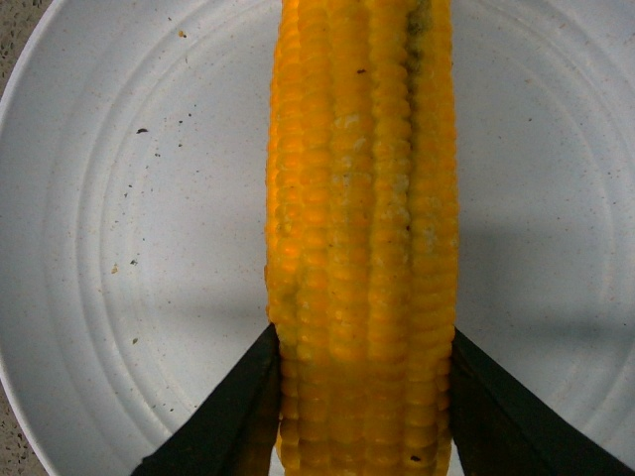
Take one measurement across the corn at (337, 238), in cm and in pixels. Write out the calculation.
Actual size: about 4.2 cm
Opposite edges: (266, 238), (456, 238)
Size in the image = 456 - 266 = 190 px
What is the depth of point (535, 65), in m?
0.118
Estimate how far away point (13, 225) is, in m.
0.119
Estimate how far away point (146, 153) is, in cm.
13.2
